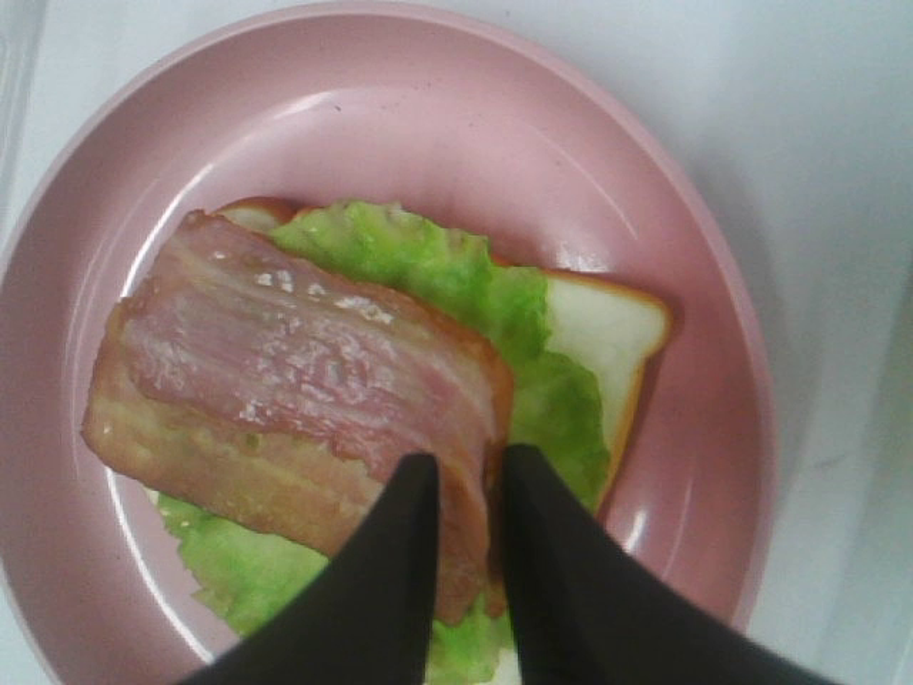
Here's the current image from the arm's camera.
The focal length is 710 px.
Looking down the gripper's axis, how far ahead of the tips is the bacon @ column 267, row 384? 0.06 m
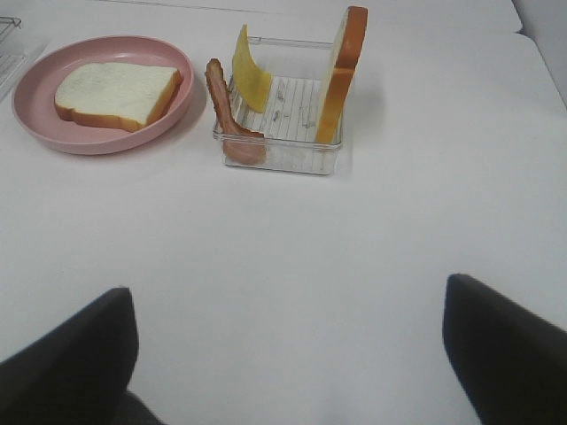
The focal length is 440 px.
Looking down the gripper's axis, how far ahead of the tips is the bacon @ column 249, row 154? 0.35 m
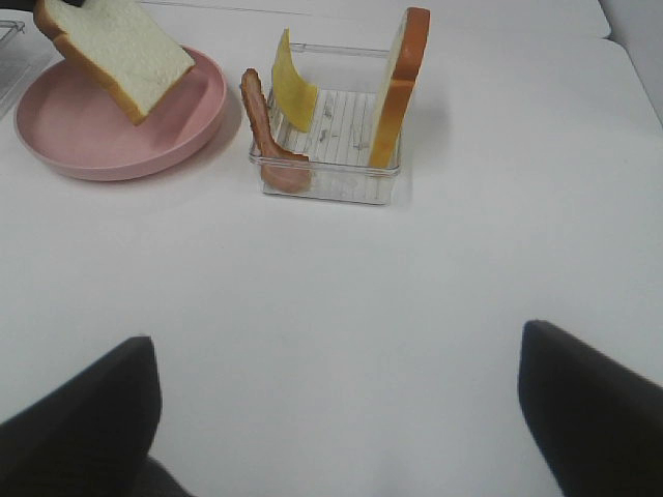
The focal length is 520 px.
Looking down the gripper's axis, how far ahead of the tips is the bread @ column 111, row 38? 0.40 m
